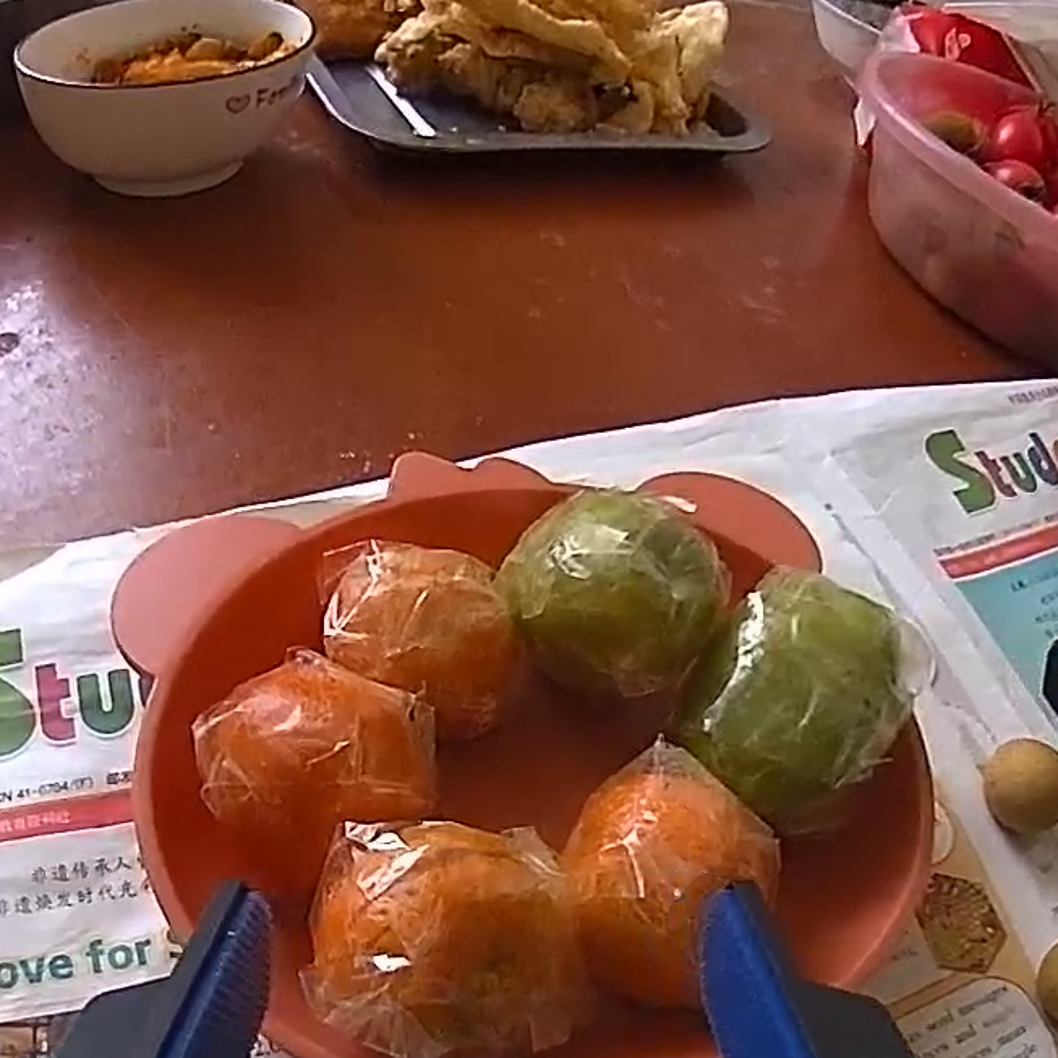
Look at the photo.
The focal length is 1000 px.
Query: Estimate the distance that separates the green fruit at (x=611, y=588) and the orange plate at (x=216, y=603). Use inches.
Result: approx 3.0 in
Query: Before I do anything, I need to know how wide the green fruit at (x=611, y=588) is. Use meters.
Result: Best guess: 0.041 m.
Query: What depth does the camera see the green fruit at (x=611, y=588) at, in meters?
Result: Looks like 0.184 m.
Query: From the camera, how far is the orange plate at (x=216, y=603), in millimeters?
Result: Roughly 192 mm from the viewpoint.
